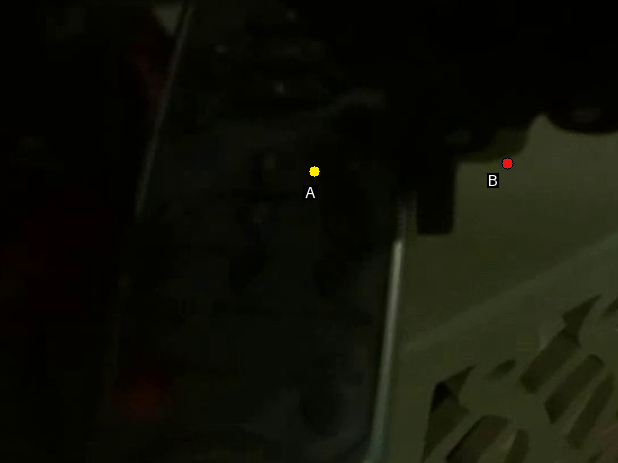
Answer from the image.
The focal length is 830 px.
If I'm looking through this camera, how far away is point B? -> roughly 0.247 m
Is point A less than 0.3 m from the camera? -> yes
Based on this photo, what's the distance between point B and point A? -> roughly 0.120 m
